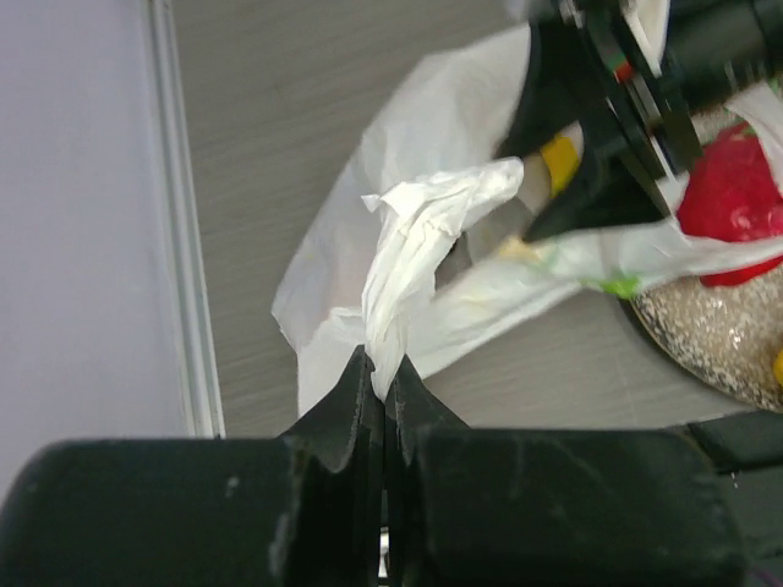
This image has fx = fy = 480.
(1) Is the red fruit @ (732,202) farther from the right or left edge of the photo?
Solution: left
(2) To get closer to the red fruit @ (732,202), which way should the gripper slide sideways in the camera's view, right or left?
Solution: right
